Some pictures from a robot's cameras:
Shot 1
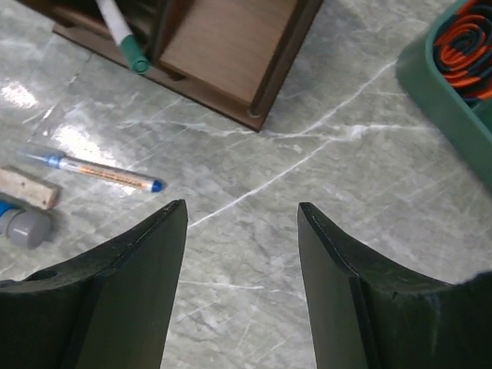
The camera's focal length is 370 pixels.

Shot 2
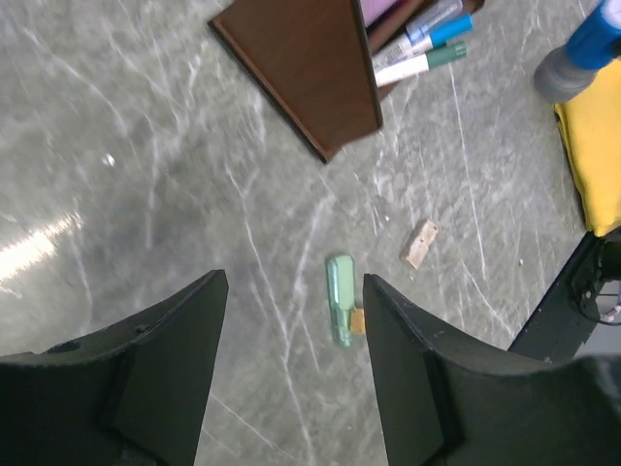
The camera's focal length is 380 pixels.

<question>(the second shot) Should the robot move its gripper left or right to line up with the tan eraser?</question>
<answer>right</answer>
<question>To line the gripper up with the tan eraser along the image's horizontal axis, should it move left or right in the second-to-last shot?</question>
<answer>left</answer>
